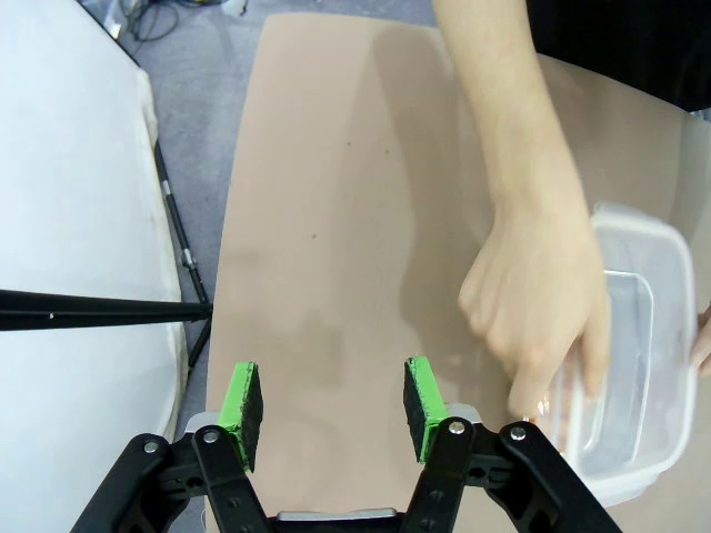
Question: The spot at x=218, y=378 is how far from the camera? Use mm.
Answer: Approx. 319 mm

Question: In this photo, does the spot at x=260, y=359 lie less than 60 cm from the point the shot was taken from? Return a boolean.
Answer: True

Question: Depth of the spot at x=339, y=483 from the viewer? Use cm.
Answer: Approx. 31.3 cm

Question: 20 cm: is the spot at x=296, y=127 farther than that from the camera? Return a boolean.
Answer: True

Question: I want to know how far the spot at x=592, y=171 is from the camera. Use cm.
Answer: Approx. 33.7 cm

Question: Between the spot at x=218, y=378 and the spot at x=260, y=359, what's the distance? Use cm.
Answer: Approx. 4.1 cm

